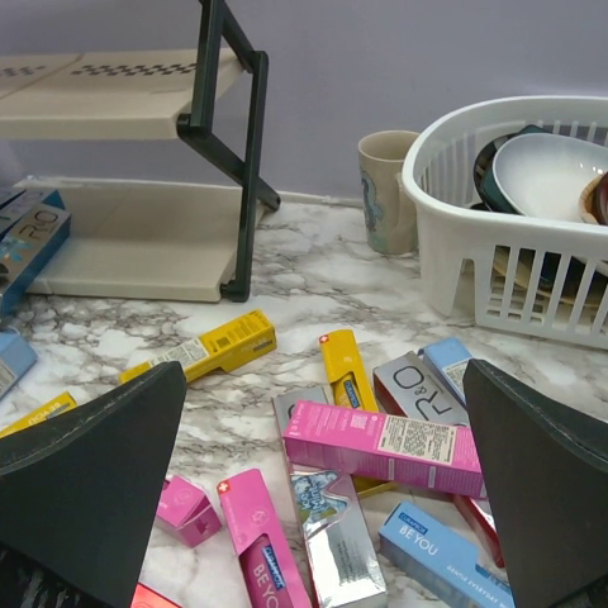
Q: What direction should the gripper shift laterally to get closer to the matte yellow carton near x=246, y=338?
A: left
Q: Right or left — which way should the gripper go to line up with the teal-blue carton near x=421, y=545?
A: right
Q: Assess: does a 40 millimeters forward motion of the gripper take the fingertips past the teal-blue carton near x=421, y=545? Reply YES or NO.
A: YES.
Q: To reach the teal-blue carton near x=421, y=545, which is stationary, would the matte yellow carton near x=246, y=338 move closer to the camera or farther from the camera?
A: closer
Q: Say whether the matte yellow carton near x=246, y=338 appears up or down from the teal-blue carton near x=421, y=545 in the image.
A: up
